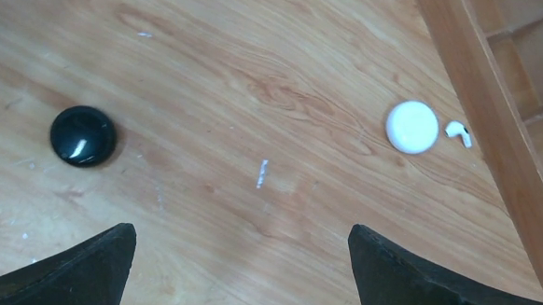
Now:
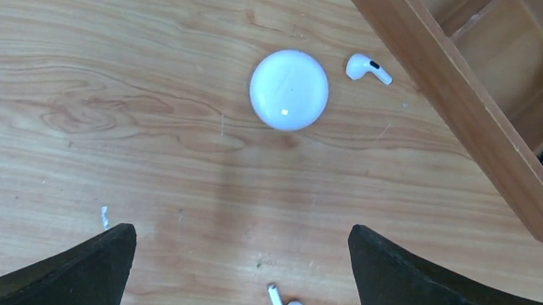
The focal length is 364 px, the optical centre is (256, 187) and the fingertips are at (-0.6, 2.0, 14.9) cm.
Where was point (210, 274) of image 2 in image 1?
[320, 237]
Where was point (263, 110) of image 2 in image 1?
[395, 132]
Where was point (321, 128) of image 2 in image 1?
[421, 160]
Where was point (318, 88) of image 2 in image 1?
[432, 130]
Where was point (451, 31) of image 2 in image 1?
[524, 119]
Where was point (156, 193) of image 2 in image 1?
[303, 164]
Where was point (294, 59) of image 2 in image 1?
[421, 108]
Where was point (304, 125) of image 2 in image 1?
[415, 151]
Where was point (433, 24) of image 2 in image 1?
[515, 111]
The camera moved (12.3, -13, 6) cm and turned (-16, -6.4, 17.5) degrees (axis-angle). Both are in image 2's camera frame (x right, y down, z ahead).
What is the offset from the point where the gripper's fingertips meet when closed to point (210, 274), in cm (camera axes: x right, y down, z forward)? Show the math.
Same point in image 1: (320, 237)
Lens distortion: small
With the camera's turn undone = (320, 237) rotated by (16, 6.4, -17.5) degrees = (360, 107)
Parallax in y = 107 - 274 = -167 px
Pixels from centre = 107 - 187 = -80 px
Depth = (focal length × move down - pixels from centre × move ahead) / parallax = (364 × (-13) - (-80) × 6) / (-167) = (-4732 - (-480)) / (-167) = -4252 / (-167) = 25.5 cm
Right of the camera = (x - centre x) × depth / focal length = (210 - 256) × 25.5 / 364 = -3.2 cm
Down from the camera = (y - centre y) × depth / focal length = (274 - 187) × 25.5 / 364 = 6.1 cm
Offset = (right, down, depth) - fingertips = (-3.2, 6.1, 25.5) - (-0.6, 2.0, 14.9) = (-2.6, 4.1, 10.6) cm
Between the fingers? no
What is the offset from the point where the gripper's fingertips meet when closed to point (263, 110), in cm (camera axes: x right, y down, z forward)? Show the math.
Same point in image 1: (395, 132)
Lens distortion: small
With the camera's turn undone = (395, 132) rotated by (16, 6.4, -17.5) degrees = (417, -39)
Parallax in x = 417 - 263 = 154 px
Pixels from centre = 417 - 256 = 161 px
Depth = (focal length × move right - pixels from centre × move ahead) / parallax = (364 × 12.3 - 161 × 6) / 154 = (4477.2 - 966) / 154 = 3511.2 / 154 = 22.8 cm
Right of the camera = (x - centre x) × depth / focal length = (263 - 256) × 22.8 / 364 = 0.4 cm
Down from the camera = (y - centre y) × depth / focal length = (110 - 187) × 22.8 / 364 = -4.8 cm
Offset = (right, down, depth) - fingertips = (0.4, -4.8, 22.8) - (-0.6, 2.0, 14.9) = (1.0, -6.8, 7.9) cm
Between the fingers? no
